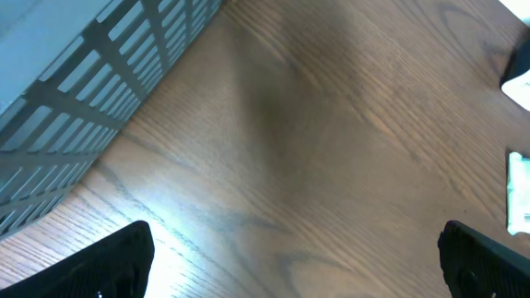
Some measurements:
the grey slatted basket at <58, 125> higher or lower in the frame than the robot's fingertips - Higher.
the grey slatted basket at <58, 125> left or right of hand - Left.
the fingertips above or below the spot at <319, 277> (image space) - Above.
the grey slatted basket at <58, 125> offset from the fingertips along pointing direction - 9.3 cm.
